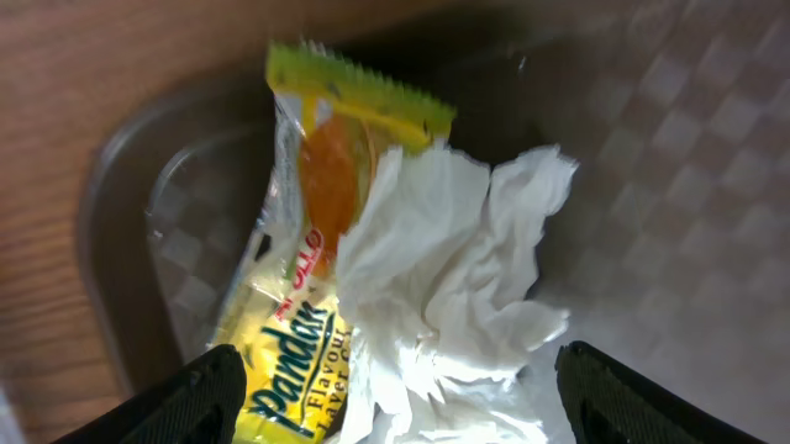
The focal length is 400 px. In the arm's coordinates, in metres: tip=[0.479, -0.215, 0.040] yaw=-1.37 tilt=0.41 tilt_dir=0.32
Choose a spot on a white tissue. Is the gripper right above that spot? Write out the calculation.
White tissue: pixel (437, 271)
Where the gripper would land: (397, 341)
Gap right in the image ≈ 0.010 m
Gap up in the image ≈ 0.020 m
Image right, in the arm's axes = (cos(yaw), sin(yaw)) = (cos(-1.37), sin(-1.37)) = (0.199, -0.980)
Image up, in the arm's axes = (-sin(yaw), cos(yaw)) = (0.980, 0.199)
Move = gap right × image right + gap up × image up = 0.010 × (0.199, -0.980) + 0.020 × (0.980, 0.199) = (0.022, -0.006) m
New position = tip + move = (0.479, -0.215) + (0.022, -0.006) = (0.501, -0.221) m
Distance to move = √(0.022² + (-0.006)²) = 0.023 m
Lined up (within 0.02 m)? 0.023 ≥ 0.02, so no
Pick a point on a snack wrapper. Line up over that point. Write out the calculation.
Snack wrapper: pixel (352, 115)
Where the gripper would land: (397, 341)
Gap right in the image ≈ -0.015 m
Gap up in the image ≈ 0.063 m
Image right, in the arm's axes = (cos(yaw), sin(yaw)) = (cos(-1.37), sin(-1.37)) = (0.199, -0.980)
Image up, in the arm's axes = (-sin(yaw), cos(yaw)) = (0.980, 0.199)
Move = gap right × image right + gap up × image up = -0.015 × (0.199, -0.980) + 0.063 × (0.980, 0.199) = (0.059, 0.027) m
New position = tip + move = (0.479, -0.215) + (0.059, 0.027) = (0.538, -0.188) m
Distance to move = √(0.059² + 0.027²) = 0.065 m
Lined up to begin with (within 0.02 m)? 0.065 ≥ 0.02, so no
